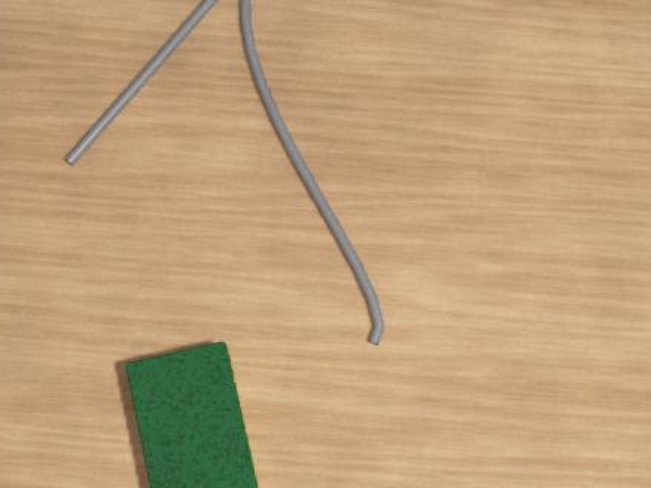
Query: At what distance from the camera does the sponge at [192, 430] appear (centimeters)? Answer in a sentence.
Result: The sponge at [192, 430] has a depth from the camera of 63.8 centimeters.
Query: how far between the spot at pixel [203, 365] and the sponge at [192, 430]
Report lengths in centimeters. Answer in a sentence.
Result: The estimated distance from the sponge at [192, 430] to the spot at pixel [203, 365] is 3.6 centimeters.
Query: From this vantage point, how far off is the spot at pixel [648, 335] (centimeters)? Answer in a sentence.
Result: The z-distance from the camera to the spot at pixel [648, 335] is 68.4 centimeters.
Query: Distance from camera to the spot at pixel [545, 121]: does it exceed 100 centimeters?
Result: no
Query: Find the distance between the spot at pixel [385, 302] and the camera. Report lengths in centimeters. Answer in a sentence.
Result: The camera sees the spot at pixel [385, 302] at a depth of 68.5 centimeters.
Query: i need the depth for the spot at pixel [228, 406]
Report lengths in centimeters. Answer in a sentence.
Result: The spot at pixel [228, 406] sits 64.2 centimeters from the camera.
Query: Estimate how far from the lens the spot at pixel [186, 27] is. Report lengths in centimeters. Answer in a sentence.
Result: From where the picture was taken, the spot at pixel [186, 27] is about 71.5 centimeters away.
